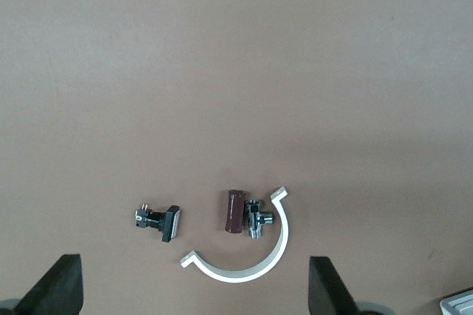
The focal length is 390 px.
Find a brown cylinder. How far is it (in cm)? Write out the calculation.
Pixel: (235, 213)
Endpoints: (233, 232), (237, 189)
Size in pixels = sqrt((237 - 233)^2 + (232 - 189)^2) = 43 px
True size ≈ 6.5 cm
Depth = focal length * true size / size in pixels = 390 * 6.5 / 43 = 59.0 cm
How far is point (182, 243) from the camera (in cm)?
60.8
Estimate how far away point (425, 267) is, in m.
0.62
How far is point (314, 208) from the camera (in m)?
0.61
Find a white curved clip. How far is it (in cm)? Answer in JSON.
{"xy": [227, 276], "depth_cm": 60.0}
